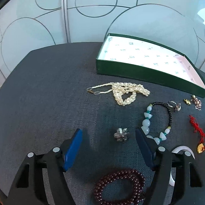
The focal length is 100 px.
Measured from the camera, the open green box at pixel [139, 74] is 7 inches away.
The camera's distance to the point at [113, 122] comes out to 5 inches.
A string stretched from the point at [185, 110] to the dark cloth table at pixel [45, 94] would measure 12 inches.
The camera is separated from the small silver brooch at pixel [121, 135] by 5 inches.
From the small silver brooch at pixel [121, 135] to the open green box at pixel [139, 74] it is 5 inches.
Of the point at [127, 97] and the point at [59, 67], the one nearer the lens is the point at [127, 97].
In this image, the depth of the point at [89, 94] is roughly 7 inches.
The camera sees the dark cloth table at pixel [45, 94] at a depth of 7 inches.
